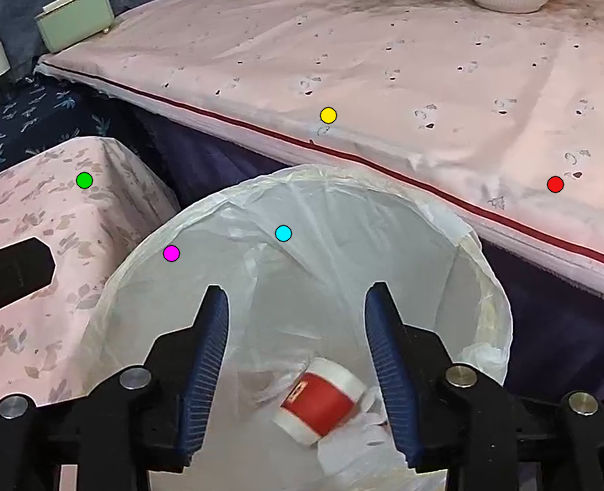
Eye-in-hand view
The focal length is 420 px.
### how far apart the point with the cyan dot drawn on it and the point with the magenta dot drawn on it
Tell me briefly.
Around 9.4 centimeters.

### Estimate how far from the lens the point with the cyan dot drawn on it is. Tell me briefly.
That's 35.1 centimeters.

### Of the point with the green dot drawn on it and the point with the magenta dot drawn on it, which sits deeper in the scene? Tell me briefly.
That's the point with the green dot drawn on it.

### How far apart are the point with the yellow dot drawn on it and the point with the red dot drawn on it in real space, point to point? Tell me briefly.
It's about 18.6 centimeters.

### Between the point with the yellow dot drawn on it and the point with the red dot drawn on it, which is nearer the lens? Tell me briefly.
The point with the red dot drawn on it is nearer.

